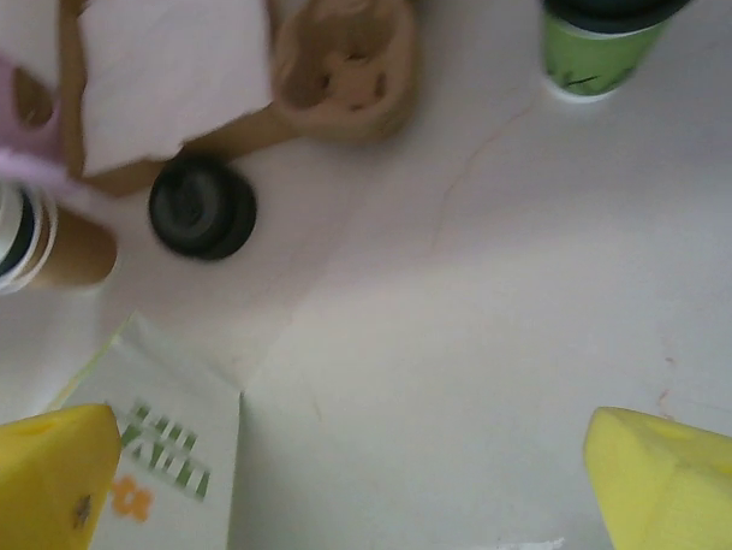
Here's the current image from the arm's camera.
Q: Sideways bump of the black lid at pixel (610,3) with the gripper: trailing edge is right or left, camera view?
A: Left.
Q: If the gripper slid straight sideways into the black lid, which side of the black lid, as the camera sees it, would take the hit, right or left?
A: Left.
Q: Suppose one were moved onto the camera's line of sight to the other, both keeping their distances. Which of the black lid or the brown pulp cup carrier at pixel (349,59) would be blocked?
A: The brown pulp cup carrier.
Q: Suppose a laser rangefinder on the camera measures both. Which reflection returns later, the black lid or the brown pulp cup carrier?
A: The brown pulp cup carrier.
